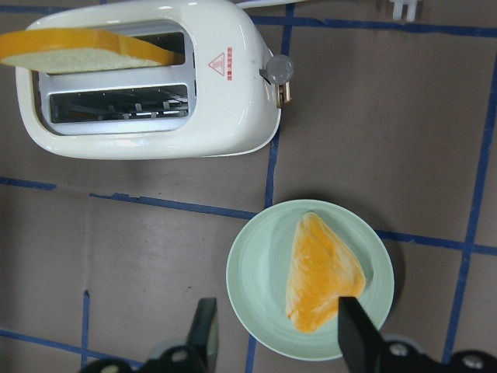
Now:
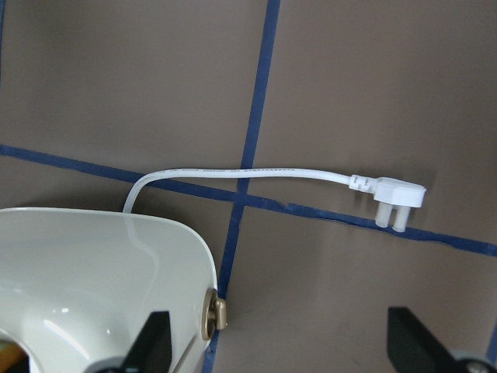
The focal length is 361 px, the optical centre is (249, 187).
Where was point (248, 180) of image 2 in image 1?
[294, 6]
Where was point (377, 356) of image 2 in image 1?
[402, 130]
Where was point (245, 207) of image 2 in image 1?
[292, 27]
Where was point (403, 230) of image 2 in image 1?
[413, 19]
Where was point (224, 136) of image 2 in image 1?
out of view
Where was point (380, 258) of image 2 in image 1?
[397, 51]
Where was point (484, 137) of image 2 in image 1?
out of view
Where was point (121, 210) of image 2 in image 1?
hidden
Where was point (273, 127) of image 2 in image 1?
out of view
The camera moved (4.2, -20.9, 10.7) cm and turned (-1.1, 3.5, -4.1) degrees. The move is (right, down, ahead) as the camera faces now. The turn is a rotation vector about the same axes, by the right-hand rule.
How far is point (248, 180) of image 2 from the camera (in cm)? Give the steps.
Same point in image 1: (294, 6)
Lens distortion: small
With the camera's turn undone = (294, 6) rotated by (1.1, -3.5, 4.1) degrees = (285, 1)
Disparity in y = 1 − 180 = -179 px
Pixels from centre = 1 − 187 = -186 px
Depth = (focal length × move down − pixels from centre × move ahead) / disparity = (361 × (-20.9) − (-186) × 10.7) / (-179) = (-7544.9 − (-1990.2)) / (-179) = -5554.7 / (-179) = 31.0 cm
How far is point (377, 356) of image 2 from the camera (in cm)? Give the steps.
Same point in image 1: (402, 130)
Lens distortion: small
With the camera's turn undone = (402, 130) rotated by (1.1, -3.5, 4.1) degrees = (381, 134)
Disparity in y = 134 − 356 = -222 px
Pixels from centre = 134 − 187 = -53 px
Depth = (focal length × move down − pixels from centre × move ahead) / disparity = (361 × (-20.9) − (-53) × 10.7) / (-222) = (-7544.9 − (-567.1)) / (-222) = -6977.8 / (-222) = 31.4 cm
